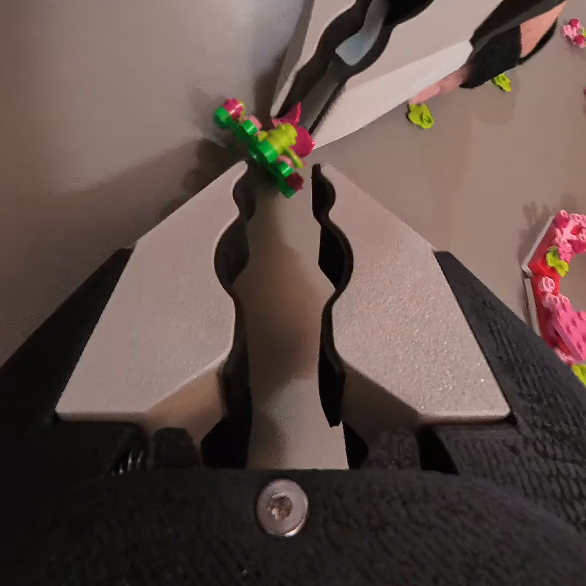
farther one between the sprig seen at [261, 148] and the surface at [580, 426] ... the sprig seen at [261, 148]
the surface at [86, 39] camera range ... 134 mm
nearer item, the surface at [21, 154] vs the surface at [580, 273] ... the surface at [21, 154]
